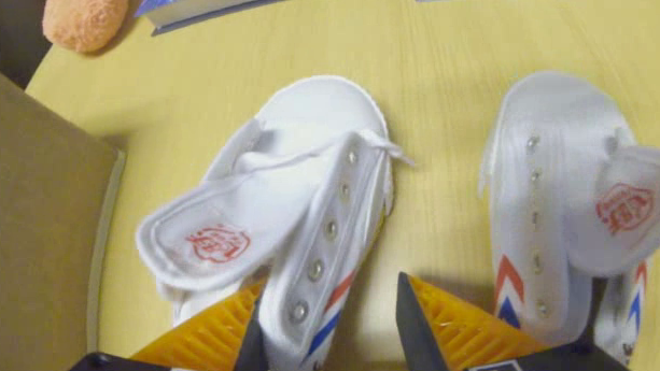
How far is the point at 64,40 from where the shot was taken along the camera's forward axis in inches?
11.36

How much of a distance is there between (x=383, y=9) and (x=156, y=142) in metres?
0.216

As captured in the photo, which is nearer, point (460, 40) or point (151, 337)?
point (151, 337)

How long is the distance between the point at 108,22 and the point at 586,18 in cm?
48.6

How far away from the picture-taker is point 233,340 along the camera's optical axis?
0.319 feet

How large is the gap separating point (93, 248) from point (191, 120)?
0.136m

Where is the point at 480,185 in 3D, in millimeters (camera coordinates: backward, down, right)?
(-176, 1, 80)

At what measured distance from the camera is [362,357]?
0.513 feet

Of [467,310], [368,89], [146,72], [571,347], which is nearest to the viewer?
[571,347]

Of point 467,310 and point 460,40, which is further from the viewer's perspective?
point 460,40

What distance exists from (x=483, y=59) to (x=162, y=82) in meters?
0.261

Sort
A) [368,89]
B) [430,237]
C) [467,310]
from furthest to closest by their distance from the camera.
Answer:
[368,89]
[430,237]
[467,310]

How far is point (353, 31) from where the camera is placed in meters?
0.244

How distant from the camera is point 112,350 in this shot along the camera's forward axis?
0.606ft

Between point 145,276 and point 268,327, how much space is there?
0.137m

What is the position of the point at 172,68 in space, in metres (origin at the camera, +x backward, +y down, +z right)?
(-0.276, -0.116, -0.141)

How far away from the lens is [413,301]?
12.3 centimetres

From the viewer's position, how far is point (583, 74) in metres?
0.185

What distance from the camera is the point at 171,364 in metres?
0.079

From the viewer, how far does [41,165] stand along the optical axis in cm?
17.5

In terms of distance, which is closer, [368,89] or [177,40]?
[368,89]

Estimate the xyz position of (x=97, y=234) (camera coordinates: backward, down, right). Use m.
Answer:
(-0.223, 0.048, -0.174)

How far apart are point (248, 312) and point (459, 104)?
0.174m
